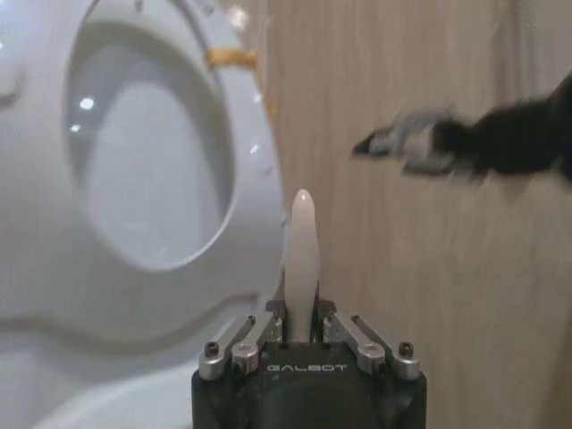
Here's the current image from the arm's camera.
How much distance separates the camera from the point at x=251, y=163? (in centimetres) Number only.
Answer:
43.7
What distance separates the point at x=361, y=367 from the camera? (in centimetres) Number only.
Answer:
11.9
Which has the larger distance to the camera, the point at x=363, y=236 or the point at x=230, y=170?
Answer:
point at x=363, y=236
